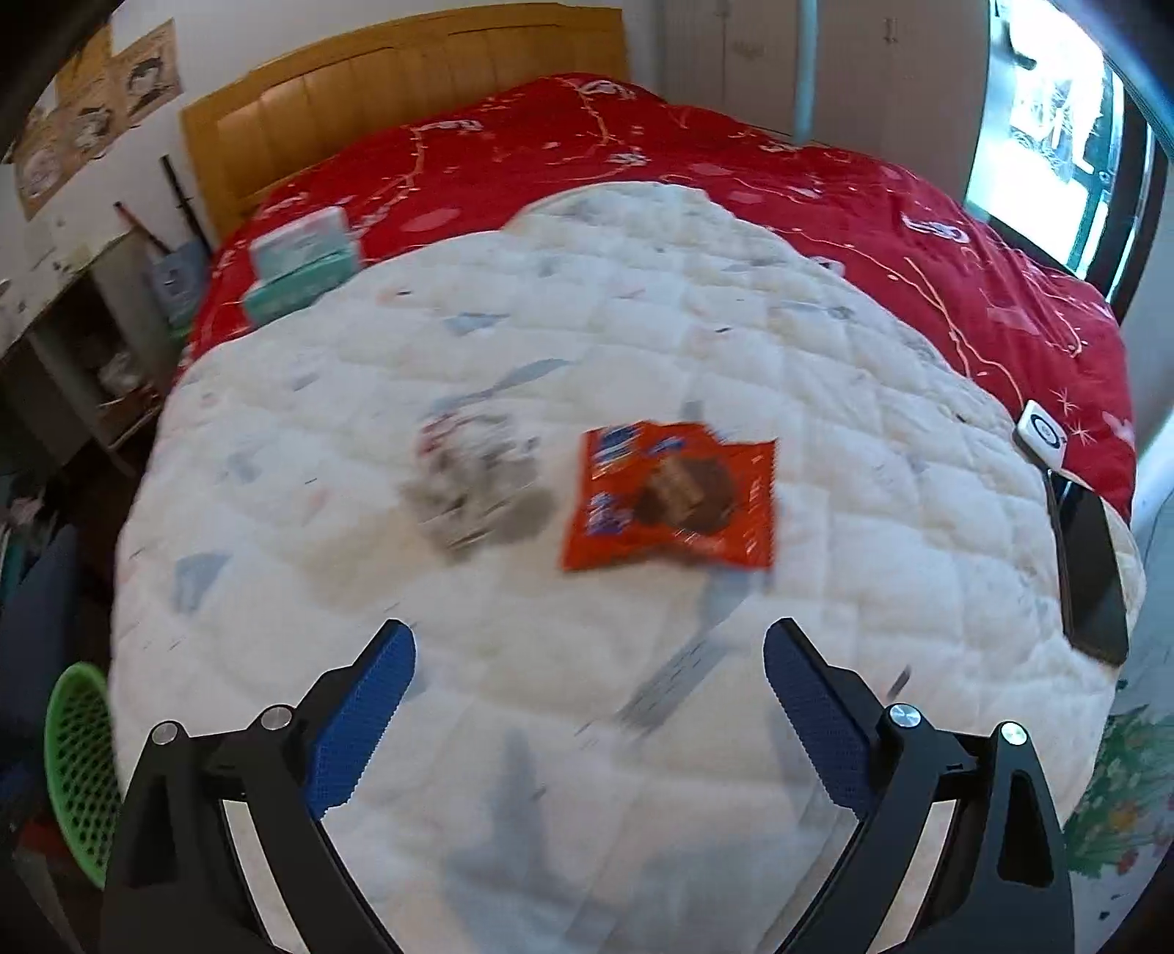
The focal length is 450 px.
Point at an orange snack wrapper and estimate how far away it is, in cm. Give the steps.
Position in the image: (662, 488)
Endpoints: (579, 496), (771, 496)
Size in pixels = 771 - 579 = 192 px
Physical size ≈ 8.7 cm
Depth = focal length * physical size / size in pixels = 450 * 8.7 / 192 = 20.4 cm
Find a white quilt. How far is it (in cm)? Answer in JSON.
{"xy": [515, 816], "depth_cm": 13.6}
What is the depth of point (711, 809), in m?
0.128
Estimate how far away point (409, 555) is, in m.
0.217
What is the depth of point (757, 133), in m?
0.947
